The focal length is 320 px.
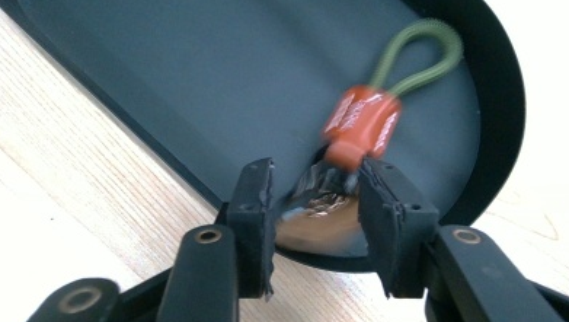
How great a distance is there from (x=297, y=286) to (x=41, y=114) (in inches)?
6.15

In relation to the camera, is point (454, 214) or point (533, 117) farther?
point (533, 117)

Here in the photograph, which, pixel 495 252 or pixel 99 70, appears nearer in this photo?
pixel 495 252

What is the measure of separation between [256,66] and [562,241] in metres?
0.18

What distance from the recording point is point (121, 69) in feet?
0.56

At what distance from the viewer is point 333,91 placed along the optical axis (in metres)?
0.17

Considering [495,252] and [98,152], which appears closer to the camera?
[495,252]

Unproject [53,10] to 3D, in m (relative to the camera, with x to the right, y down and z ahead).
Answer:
(-0.126, -0.081, 0.174)

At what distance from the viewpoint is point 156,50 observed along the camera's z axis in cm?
17.1

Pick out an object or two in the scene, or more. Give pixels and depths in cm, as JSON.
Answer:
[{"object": "small utensil", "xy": [361, 126], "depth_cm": 13.7}]

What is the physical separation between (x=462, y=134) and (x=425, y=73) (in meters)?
0.04

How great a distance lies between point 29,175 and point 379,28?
196 mm

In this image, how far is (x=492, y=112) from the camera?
15.5 cm

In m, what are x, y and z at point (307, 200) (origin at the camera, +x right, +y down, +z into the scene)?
(0.010, 0.017, 0.140)

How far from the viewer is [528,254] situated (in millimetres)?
155

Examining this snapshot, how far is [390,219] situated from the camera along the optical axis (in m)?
0.07

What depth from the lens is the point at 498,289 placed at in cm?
5.2

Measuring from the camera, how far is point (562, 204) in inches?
6.31
